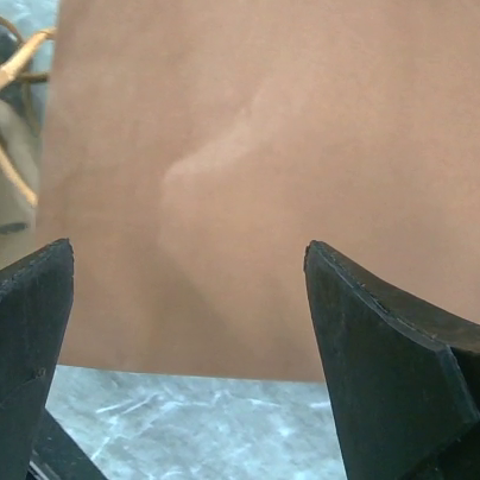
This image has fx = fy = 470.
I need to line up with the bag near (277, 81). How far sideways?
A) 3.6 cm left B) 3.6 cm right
B
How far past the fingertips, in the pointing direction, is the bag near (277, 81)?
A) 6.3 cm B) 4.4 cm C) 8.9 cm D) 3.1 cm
C
